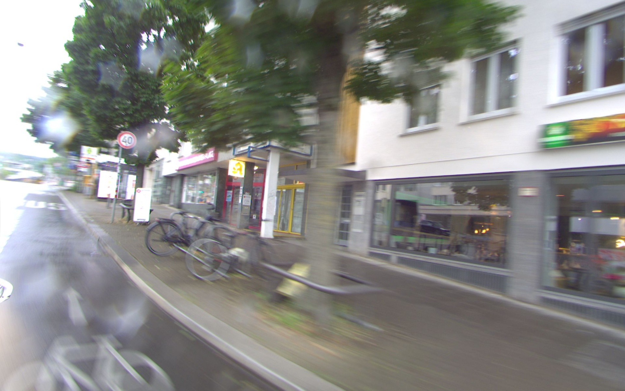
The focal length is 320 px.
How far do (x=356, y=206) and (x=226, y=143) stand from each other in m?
5.87

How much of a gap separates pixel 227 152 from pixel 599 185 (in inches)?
307

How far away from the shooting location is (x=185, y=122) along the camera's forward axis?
19.3 ft

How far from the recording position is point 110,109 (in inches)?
510

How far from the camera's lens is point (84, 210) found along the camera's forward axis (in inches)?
563

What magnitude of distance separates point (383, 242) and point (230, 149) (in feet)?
20.2

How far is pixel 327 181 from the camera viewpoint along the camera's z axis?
425 centimetres

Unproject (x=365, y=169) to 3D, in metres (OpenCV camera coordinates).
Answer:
(1.76, -1.14, 10.99)

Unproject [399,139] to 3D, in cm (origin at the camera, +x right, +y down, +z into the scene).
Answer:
(266, -192, 996)

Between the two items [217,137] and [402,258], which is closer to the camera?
[217,137]

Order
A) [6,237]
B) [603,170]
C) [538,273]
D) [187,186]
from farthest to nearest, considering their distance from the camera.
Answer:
[187,186]
[6,237]
[538,273]
[603,170]

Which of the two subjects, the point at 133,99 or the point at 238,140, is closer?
the point at 238,140

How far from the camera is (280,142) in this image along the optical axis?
14.1 feet

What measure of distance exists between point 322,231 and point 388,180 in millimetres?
6427

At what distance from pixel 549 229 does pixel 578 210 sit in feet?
22.0

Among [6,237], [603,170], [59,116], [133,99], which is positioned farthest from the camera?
[59,116]

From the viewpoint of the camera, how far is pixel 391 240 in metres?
9.90

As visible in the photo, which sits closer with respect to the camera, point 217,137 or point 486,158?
point 217,137

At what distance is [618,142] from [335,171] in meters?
5.53

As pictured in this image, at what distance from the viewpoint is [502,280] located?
7.27m

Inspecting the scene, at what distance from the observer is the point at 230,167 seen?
1517 centimetres

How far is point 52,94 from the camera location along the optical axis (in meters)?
29.5

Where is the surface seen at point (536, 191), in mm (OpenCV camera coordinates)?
(4774, -261, 6886)
